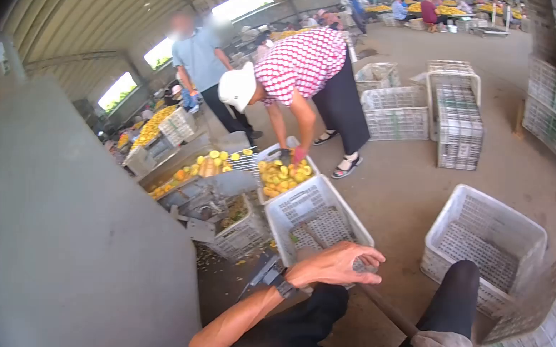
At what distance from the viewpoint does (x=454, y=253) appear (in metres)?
0.72

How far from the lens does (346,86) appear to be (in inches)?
50.18

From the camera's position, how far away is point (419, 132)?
1.27 meters

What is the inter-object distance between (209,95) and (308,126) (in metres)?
1.20

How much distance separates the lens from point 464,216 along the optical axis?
76.4cm

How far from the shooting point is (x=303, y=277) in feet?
1.08

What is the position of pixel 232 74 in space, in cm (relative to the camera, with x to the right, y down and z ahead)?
(-25.0, -53.5, 108.6)

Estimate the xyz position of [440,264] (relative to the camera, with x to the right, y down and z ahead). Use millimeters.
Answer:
(609, 331, 606)

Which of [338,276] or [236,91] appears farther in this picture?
[236,91]

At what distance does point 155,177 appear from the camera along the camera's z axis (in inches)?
55.14

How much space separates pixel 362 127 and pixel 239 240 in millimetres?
1060

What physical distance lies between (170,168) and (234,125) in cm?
102.5

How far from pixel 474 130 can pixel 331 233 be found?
99.8cm

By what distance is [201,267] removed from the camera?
1.36 meters

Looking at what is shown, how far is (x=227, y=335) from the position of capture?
293 millimetres

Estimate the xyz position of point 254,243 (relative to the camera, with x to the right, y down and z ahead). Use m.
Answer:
(-0.145, 0.420, 1.270)

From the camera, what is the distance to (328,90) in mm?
1416

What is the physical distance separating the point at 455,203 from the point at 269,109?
1186 mm

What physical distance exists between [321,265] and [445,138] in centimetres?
105.7
